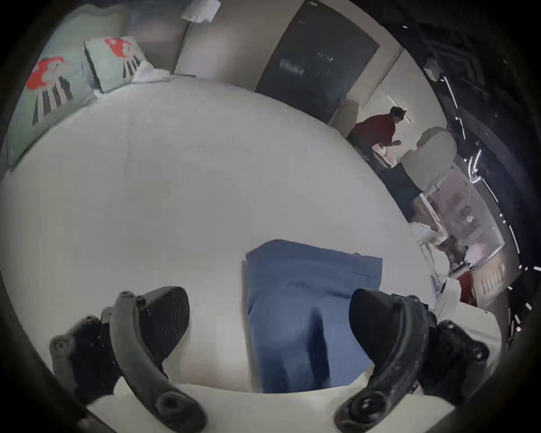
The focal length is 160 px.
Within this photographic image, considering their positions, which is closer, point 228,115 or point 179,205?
point 179,205

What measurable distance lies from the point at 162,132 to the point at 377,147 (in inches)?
123.66

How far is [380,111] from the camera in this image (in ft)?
7.271

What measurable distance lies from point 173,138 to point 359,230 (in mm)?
428

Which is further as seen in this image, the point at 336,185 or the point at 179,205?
the point at 336,185

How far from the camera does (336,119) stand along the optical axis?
138.4 cm

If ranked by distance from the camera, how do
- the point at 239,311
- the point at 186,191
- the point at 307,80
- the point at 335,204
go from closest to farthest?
the point at 239,311 → the point at 186,191 → the point at 335,204 → the point at 307,80

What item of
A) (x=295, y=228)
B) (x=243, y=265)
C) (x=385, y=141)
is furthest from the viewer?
(x=385, y=141)

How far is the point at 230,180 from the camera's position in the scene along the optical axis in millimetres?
243

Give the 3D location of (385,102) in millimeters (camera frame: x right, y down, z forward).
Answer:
(2227, -2217, 2040)

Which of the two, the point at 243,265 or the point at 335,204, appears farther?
the point at 335,204

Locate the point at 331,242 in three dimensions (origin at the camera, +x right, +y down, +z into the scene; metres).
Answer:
(0.101, 0.043, 0.253)

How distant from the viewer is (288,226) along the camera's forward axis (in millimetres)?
234

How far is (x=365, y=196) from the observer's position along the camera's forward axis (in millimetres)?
467

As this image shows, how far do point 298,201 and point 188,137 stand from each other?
0.816 ft

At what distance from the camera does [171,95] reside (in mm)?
392

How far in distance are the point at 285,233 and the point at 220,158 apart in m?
0.173

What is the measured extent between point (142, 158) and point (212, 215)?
159mm

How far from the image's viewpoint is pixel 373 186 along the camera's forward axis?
1.973 feet

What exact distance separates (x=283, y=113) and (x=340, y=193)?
1.923ft

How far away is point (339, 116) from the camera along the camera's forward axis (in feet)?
4.193

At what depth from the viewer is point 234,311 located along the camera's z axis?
0.134m

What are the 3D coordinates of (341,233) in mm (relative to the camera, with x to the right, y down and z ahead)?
(133, 32, 281)
